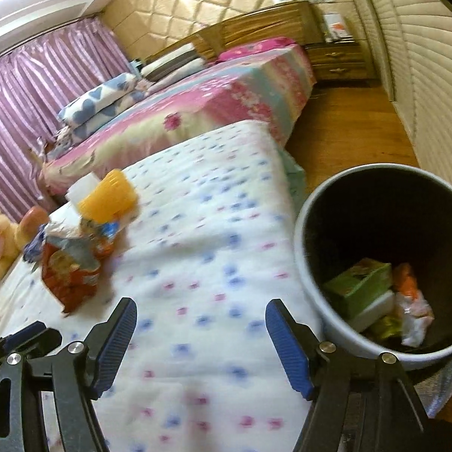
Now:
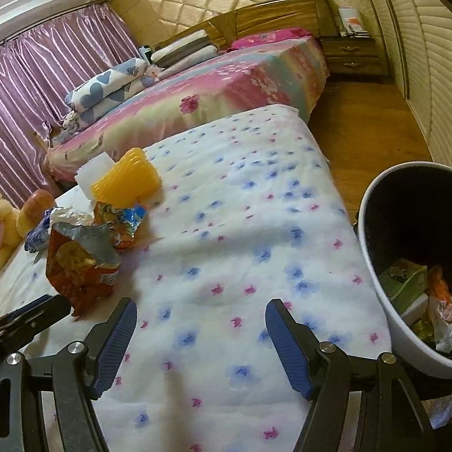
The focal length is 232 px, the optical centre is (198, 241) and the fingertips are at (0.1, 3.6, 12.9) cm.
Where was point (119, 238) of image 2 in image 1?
[100, 247]
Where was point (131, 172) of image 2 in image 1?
[109, 192]
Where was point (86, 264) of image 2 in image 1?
[73, 268]
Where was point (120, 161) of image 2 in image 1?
[102, 182]
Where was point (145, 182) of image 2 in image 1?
[121, 200]
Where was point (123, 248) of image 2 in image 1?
[103, 255]
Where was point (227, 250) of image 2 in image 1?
[181, 254]
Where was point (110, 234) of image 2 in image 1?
[92, 244]
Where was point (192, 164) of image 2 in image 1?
[163, 182]
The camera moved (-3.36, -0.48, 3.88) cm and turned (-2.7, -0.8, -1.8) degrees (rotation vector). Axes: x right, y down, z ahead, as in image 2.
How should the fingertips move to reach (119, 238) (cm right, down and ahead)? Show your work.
In image 1: (100, 247)
Lens distortion: too large to triangulate
Depth by eye ≈ 19.8 cm
Right of the camera ≈ -7.0 cm
Down from the camera ≈ -0.3 cm
Offset = (right, down, depth) − fingertips = (-7.0, -0.3, 19.8) − (0.1, 3.6, 12.9) = (-7.1, -3.9, 6.9) cm
Would closing now pinch that exact spot? no
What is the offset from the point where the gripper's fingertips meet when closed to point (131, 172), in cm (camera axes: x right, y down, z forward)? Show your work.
In image 1: (109, 192)
Lens distortion: too large to triangulate
Depth by eye ≈ 24.4 cm
Right of the camera ≈ -7.5 cm
Down from the camera ≈ -7.8 cm
Offset = (right, down, depth) − fingertips = (-7.5, -7.8, 24.4) − (0.1, 3.6, 12.9) = (-7.6, -11.4, 11.5) cm
Would closing now pinch that exact spot? no
